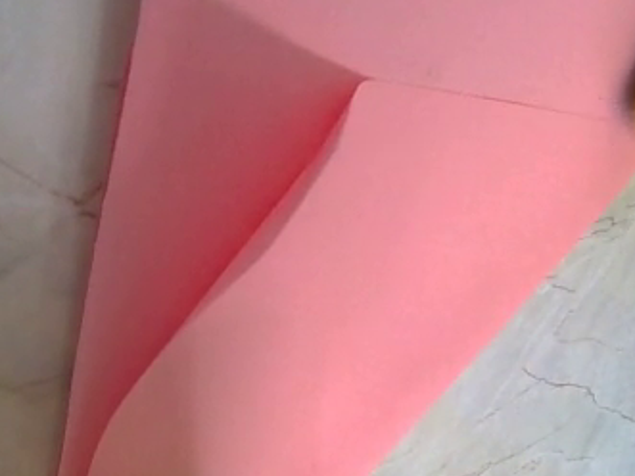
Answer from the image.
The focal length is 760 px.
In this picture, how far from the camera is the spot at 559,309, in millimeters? 129 mm
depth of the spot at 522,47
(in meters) 0.096 m
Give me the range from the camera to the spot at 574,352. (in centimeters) 13.8 cm
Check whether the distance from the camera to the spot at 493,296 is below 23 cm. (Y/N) Y
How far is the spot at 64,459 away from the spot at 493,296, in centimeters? 6.6 cm
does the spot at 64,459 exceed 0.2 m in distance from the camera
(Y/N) N
